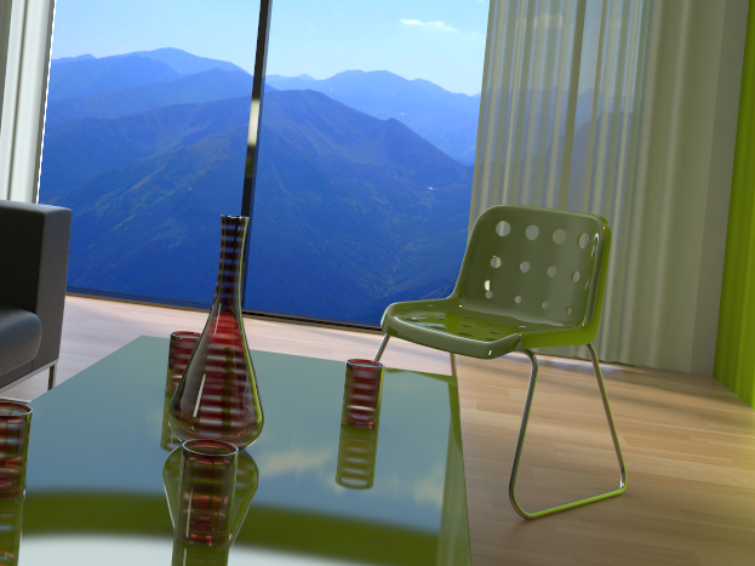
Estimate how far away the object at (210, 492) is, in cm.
143.8
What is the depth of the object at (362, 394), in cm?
210.3
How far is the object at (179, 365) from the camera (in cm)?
223.0
